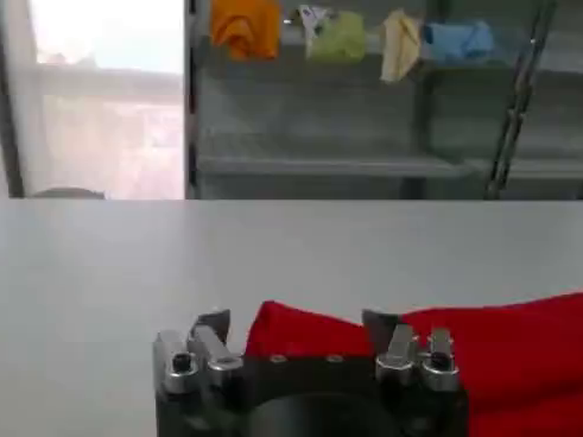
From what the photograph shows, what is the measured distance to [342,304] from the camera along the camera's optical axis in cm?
36.8

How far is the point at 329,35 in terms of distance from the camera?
1078 mm

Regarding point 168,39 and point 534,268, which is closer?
point 534,268

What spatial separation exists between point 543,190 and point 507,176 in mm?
580

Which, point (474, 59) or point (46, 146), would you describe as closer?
point (474, 59)

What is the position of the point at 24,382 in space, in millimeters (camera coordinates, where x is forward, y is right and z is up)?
(244, -174, -107)

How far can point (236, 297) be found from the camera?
0.361 m

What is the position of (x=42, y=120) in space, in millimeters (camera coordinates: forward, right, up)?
(1491, -979, 384)

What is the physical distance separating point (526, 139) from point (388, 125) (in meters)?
0.696

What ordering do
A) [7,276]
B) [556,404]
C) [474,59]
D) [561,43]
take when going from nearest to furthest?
[556,404], [7,276], [474,59], [561,43]

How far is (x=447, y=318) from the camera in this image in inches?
13.49

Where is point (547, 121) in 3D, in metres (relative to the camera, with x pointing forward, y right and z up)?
(1.812, 1.157, 0.437)

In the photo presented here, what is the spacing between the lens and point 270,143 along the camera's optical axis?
4.496ft

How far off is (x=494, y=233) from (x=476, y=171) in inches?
32.46

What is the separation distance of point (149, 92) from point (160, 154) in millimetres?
250

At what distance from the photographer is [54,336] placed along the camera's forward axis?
0.287 metres

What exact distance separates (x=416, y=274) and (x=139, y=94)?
1.406 metres

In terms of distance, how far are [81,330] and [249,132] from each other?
4.119 feet

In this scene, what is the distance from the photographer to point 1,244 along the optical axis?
0.412 meters

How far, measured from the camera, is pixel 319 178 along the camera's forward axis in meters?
1.574

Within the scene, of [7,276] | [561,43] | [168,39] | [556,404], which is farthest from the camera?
[561,43]

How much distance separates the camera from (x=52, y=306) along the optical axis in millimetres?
320

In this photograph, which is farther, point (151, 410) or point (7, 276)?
point (7, 276)
